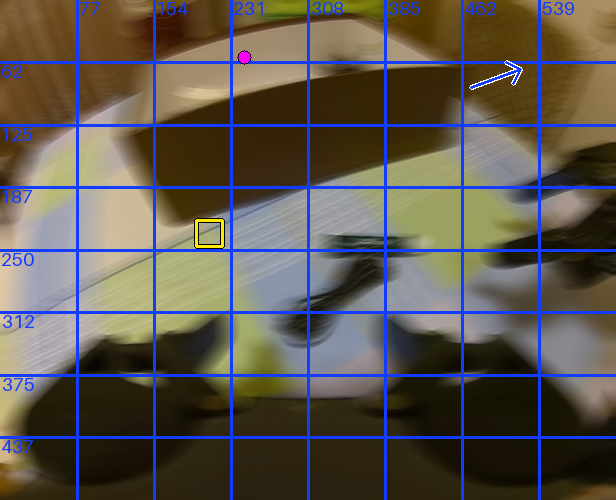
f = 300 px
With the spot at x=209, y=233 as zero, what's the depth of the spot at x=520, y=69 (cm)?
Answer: That's about 26.5 centimeters.
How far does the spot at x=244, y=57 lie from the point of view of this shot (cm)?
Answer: Close to 37.2 centimeters.
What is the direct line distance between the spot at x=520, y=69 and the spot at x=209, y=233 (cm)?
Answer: approx 88.2 centimeters
